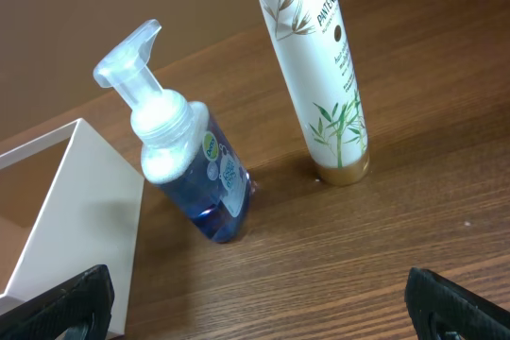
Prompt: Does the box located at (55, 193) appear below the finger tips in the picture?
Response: No.

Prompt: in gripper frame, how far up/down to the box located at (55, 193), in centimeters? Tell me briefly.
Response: Move the gripper 4.5 cm down.

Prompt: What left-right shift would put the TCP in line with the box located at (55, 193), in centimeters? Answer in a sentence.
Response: The left/right displacement of the box located at (55, 193) relative to the tool tip is 16.8 cm to the left.

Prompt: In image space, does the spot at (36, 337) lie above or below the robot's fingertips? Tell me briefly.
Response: The spot at (36, 337) appears below the robot's fingertips in the photo.

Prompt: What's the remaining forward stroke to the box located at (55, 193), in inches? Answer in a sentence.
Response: The remaining forward travel before the fingers are even with the box located at (55, 193) is 5.4 in.

